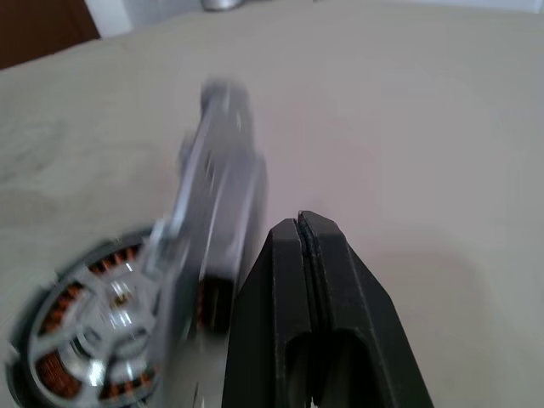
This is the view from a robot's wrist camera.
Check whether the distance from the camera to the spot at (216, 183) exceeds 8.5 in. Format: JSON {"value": false}
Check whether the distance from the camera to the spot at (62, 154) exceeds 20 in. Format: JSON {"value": false}
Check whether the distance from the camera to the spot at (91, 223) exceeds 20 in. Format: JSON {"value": false}
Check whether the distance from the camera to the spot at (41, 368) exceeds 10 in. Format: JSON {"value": false}
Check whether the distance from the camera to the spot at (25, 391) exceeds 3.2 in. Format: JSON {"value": true}
